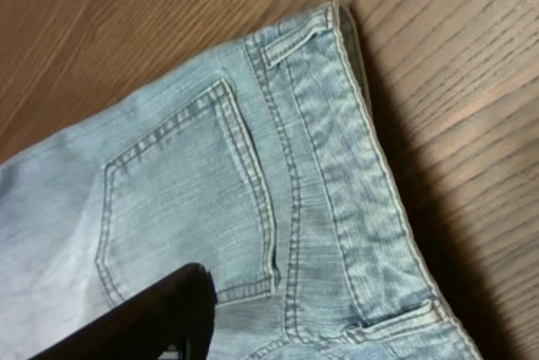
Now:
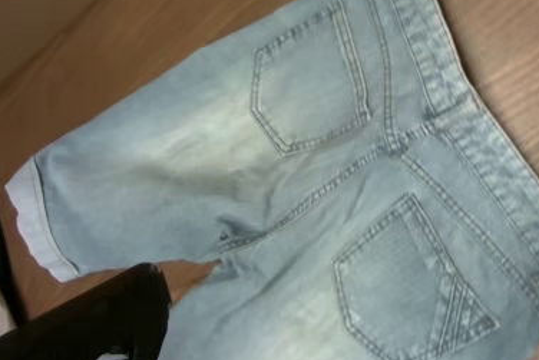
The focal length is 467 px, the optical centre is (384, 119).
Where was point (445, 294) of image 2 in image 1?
out of view
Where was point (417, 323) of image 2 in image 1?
out of view
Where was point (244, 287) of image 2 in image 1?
out of view
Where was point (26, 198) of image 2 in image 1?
out of view
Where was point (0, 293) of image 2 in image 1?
out of view
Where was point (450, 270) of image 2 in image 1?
out of view
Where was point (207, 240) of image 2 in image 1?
hidden
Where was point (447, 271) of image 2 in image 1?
out of view
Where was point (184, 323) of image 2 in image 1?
out of view
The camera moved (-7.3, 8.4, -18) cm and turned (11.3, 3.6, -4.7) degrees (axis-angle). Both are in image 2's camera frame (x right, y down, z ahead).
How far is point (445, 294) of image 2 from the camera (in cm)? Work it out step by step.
Match in image 1: out of view, so can't triangulate
Estimated depth ≈ 41.1 cm
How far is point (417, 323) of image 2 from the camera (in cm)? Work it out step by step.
Match in image 1: out of view, so can't triangulate
Estimated depth ≈ 41.6 cm
